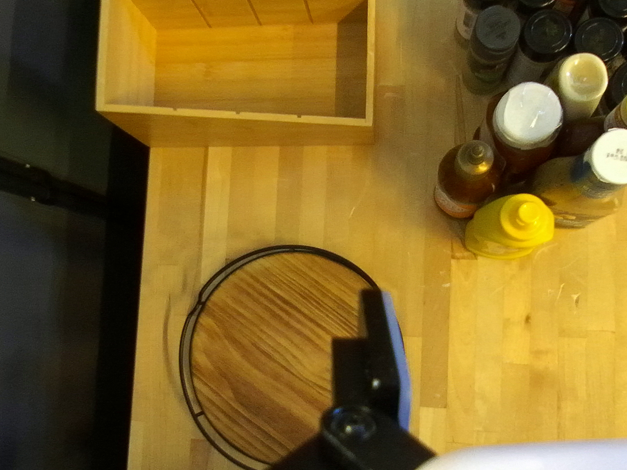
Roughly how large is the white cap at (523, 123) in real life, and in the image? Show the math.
Actual size ~ 5.8 cm
Edges: (509, 145), (548, 87)
Size in pixels = sqrt((548 - 509)**2 + (145 - 87)**2) = 70 px
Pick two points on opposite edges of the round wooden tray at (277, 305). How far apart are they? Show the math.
Actual size ~ 24.2 cm
Edges: (220, 452), (306, 246)
Size in pixels = sqrt((306 - 220)**2 + (452 - 246)**2) = 223 px
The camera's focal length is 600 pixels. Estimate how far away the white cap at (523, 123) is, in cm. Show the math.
Distance from the camera = focal length * actual size / size in pixels = 600 * 5.8 / 70 = 49.7 cm
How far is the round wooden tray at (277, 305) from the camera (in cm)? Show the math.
Distance from the camera = focal length * actual size / size in pixels = 600 * 24.2 / 223 = 65.1 cm
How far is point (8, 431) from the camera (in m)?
0.71
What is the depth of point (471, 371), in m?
0.64
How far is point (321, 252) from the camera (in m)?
0.66
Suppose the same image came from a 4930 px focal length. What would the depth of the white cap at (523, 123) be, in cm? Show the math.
Distance from the camera = focal length * actual size / size in pixels = 4930 * 5.8 / 70 = 408.5 cm
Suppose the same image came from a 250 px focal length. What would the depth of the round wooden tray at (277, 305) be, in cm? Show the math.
Distance from the camera = focal length * actual size / size in pixels = 250 * 24.2 / 223 = 27.1 cm
